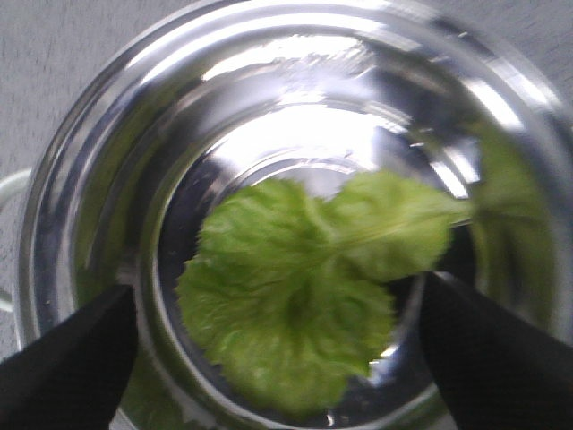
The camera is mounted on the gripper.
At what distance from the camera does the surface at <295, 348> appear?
23.4 cm
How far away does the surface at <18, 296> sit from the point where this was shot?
18.6 cm
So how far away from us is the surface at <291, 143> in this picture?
27.6 cm
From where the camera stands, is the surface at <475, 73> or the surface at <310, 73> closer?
The surface at <475, 73>
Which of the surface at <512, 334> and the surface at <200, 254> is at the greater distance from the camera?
The surface at <200, 254>
